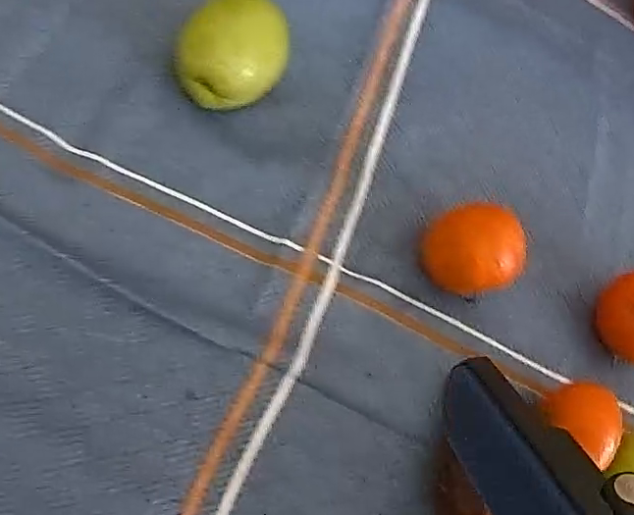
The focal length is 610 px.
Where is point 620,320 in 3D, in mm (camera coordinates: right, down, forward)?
(118, 27, 212)

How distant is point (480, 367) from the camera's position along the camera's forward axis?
106 mm

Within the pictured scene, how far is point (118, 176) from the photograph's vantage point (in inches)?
7.76

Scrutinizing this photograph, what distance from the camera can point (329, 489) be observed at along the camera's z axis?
0.599ft

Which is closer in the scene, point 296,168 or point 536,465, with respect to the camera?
point 536,465

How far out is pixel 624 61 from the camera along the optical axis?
29.5 centimetres

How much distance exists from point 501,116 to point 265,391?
15.7 centimetres

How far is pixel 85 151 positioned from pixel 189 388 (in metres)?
0.090

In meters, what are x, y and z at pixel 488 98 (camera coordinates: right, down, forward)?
(0.078, -0.067, 0.255)

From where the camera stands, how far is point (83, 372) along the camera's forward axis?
0.172 metres

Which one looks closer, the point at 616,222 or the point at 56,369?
the point at 56,369

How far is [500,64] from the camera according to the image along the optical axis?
265mm

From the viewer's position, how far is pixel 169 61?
0.218m

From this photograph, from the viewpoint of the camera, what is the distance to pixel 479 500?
171 millimetres

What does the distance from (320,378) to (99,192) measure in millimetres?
96

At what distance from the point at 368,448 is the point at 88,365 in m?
0.093

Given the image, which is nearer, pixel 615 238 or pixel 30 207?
pixel 30 207
